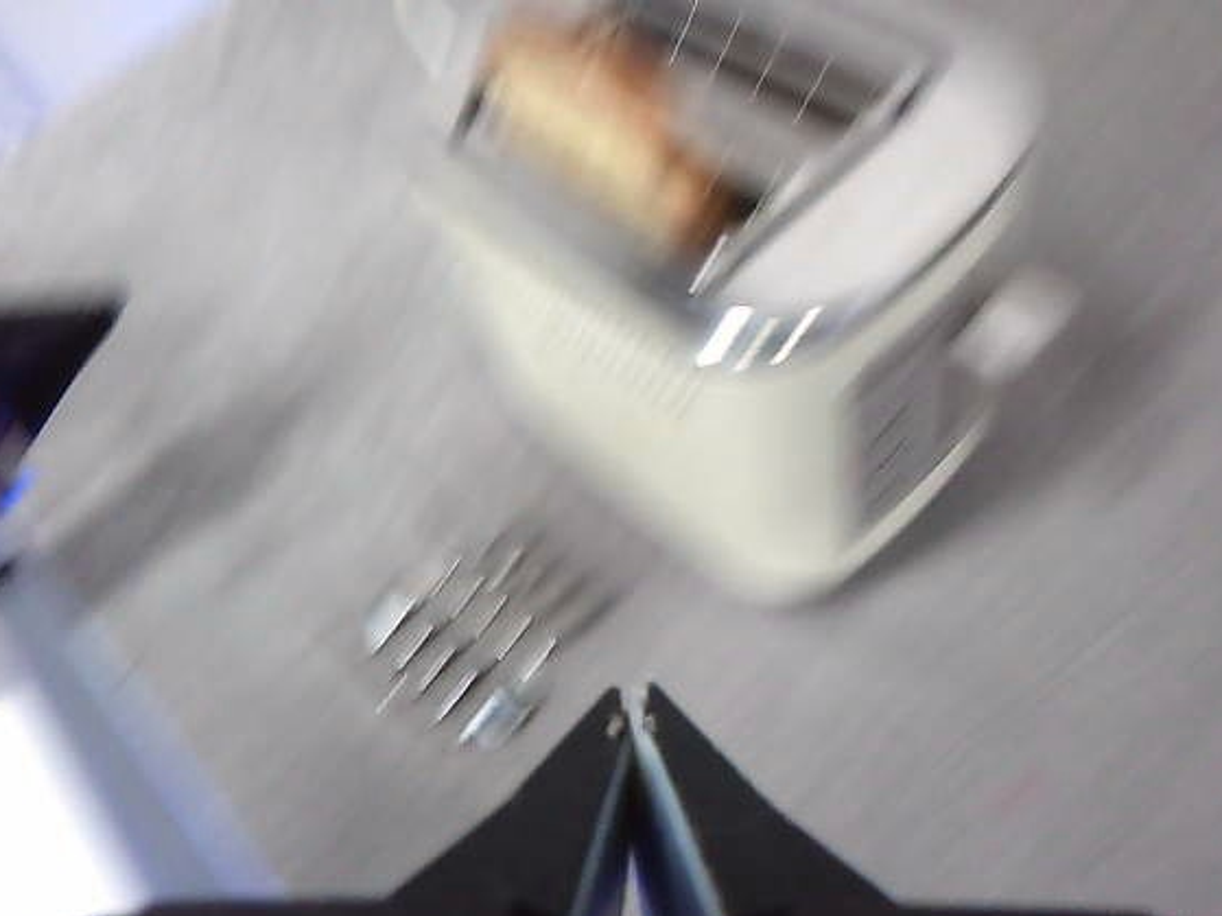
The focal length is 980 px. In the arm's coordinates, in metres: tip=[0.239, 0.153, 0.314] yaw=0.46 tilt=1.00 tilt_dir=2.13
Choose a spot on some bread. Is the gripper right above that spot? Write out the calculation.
Bread: pixel (593, 121)
Going straight down, the gripper lands: below the picture
Offset right in the picture ≈ -0.033 m
Offset up in the picture ≈ 0.310 m
Picture right, in the arm's axes = (cos(yaw), sin(yaw)) = (cos(0.46), sin(0.46)) = (0.896, 0.444)
Picture up, in the arm's axes = (-sin(yaw), cos(yaw)) = (-0.444, 0.896)
Move = offset right × picture right + offset up × picture up = -0.033 × (0.896, 0.444) + 0.310 × (-0.444, 0.896) = (-0.167, 0.263) m
New position = tip + move = (0.239, 0.153) + (-0.167, 0.263) = (0.072, 0.416) m
Length of the move = √((-0.167)² + 0.263²) = 0.312 m
Lined up (within 0.02 m)? 0.312 ≥ 0.02, so no
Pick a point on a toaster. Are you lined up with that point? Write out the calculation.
Toaster: pixel (739, 283)
Going straight down, the gripper lands: below the picture
Offset right in the picture ≈ 0.019 m
Offset up in the picture ≈ 0.219 m
Picture right, in the arm's axes = (cos(yaw), sin(yaw)) = (cos(0.46), sin(0.46)) = (0.896, 0.444)
Picture up, in the arm's axes = (-sin(yaw), cos(yaw)) = (-0.444, 0.896)
Move = offset right × picture right + offset up × picture up = 0.019 × (0.896, 0.444) + 0.219 × (-0.444, 0.896) = (-0.080, 0.205) m
New position = tip + move = (0.239, 0.153) + (-0.080, 0.205) = (0.159, 0.358) m
Length of the move = √((-0.080)² + 0.205²) = 0.220 m
Lined up (within 0.02 m)? 0.220 ≥ 0.02, so no
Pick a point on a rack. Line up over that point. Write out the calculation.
Rack: pixel (466, 635)
Going straight down, the gripper lands: below the picture
Offset right in the picture ≈ -0.132 m
Offset up in the picture ≈ 0.199 m
Picture right, in the arm's axes = (cos(yaw), sin(yaw)) = (cos(0.46), sin(0.46)) = (0.896, 0.444)
Picture up, in the arm's axes = (-sin(yaw), cos(yaw)) = (-0.444, 0.896)
Move = offset right × picture right + offset up × picture up = -0.132 × (0.896, 0.444) + 0.199 × (-0.444, 0.896) = (-0.207, 0.120) m
New position = tip + move = (0.239, 0.153) + (-0.207, 0.120) = (0.032, 0.273) m
Length of the move = √((-0.207)² + 0.120²) = 0.239 m
Already lined up (within 0.02 m)? 0.239 ≥ 0.02, so no
